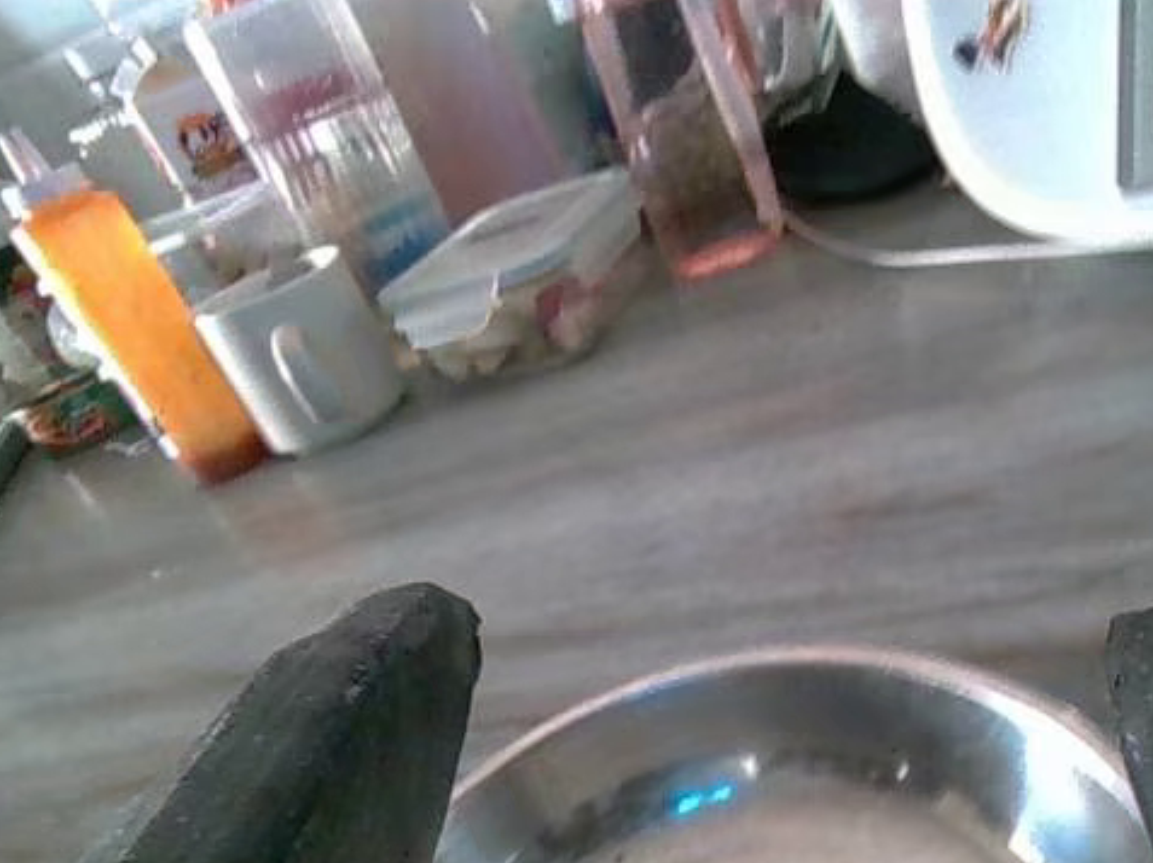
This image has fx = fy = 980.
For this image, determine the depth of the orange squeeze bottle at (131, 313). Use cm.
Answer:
49.8 centimetres
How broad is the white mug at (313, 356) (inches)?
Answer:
3.2 inches
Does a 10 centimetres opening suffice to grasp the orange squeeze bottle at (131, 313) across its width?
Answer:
yep
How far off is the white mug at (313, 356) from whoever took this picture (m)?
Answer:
0.495 metres
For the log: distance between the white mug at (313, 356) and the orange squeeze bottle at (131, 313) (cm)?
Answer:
9.7 centimetres
